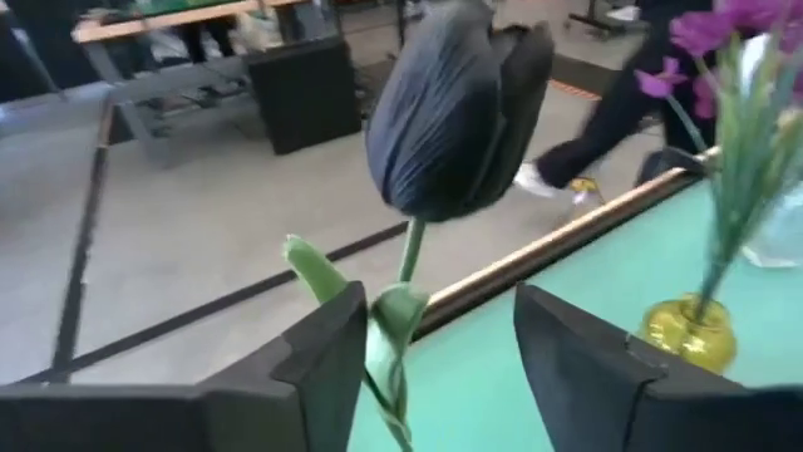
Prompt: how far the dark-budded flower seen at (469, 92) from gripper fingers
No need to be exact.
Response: The fingertips are 5 centimetres from the dark-budded flower seen at (469, 92).

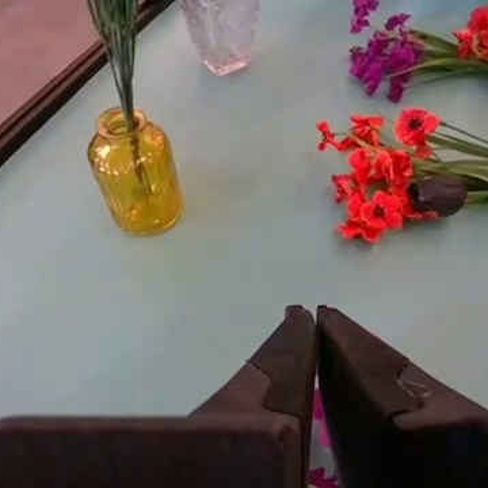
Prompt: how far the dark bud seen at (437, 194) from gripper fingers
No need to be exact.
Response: The fingertips are 28 centimetres from the dark bud seen at (437, 194).

